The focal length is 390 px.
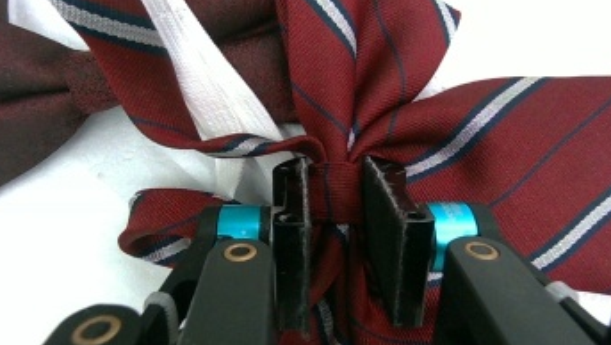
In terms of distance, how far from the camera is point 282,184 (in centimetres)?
8.6

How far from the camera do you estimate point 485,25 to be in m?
0.12

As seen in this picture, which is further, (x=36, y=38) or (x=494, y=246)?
(x=36, y=38)

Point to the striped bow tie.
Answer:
[471, 132]

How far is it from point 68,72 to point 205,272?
7.1 cm

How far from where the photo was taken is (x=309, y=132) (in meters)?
0.09

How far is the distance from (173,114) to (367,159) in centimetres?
4.5

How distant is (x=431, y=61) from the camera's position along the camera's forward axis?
9.1 cm

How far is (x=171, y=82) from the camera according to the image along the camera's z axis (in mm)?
81

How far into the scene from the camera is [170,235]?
8.8cm

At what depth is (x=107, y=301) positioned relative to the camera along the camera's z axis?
95mm

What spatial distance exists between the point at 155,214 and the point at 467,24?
103 millimetres

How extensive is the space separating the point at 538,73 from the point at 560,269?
0.191ft

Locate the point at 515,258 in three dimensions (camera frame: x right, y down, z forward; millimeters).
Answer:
(36, 15, 66)

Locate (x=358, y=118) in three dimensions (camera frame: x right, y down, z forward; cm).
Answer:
(1.3, -1.3, 9.2)

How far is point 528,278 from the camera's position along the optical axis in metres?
0.06

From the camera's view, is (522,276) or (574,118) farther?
(574,118)
